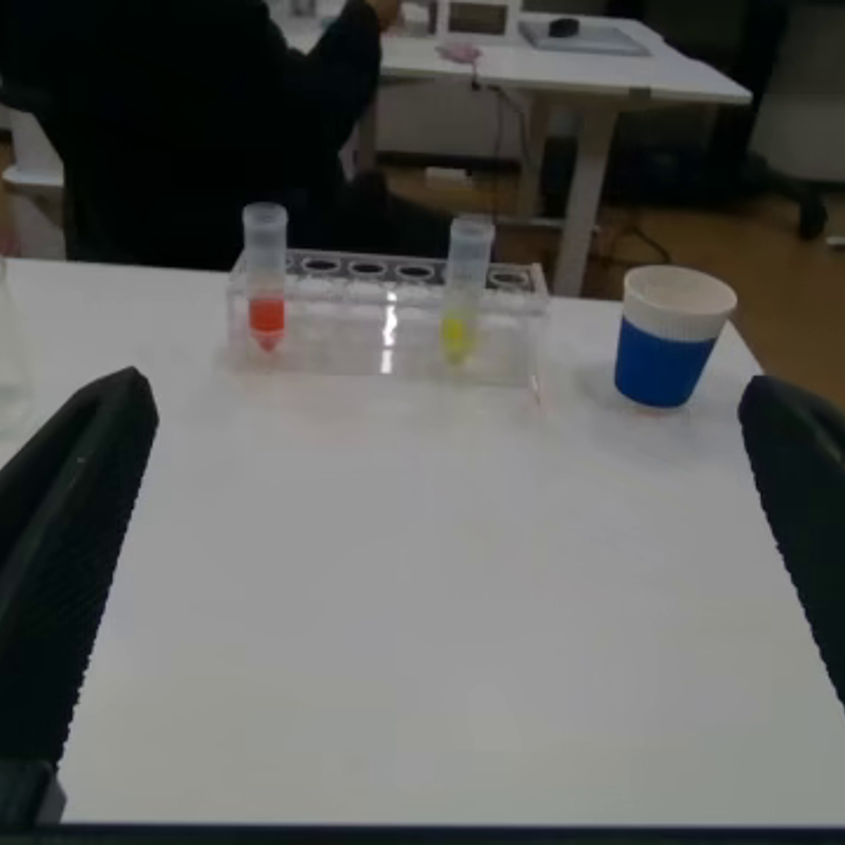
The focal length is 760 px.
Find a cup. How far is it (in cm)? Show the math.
Pixel: (681, 301)
Edges: (669, 406), (683, 268)
Span in pixels = sqrt((683 - 669)^2 + (406 - 268)^2) = 139 px
Physical span ≈ 10.2 cm
Depth = focal length * physical span / span in pixels = 760 * 10.2 / 139 = 55.8 cm
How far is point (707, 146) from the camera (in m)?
3.06
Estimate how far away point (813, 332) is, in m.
2.26
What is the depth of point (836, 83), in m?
3.04
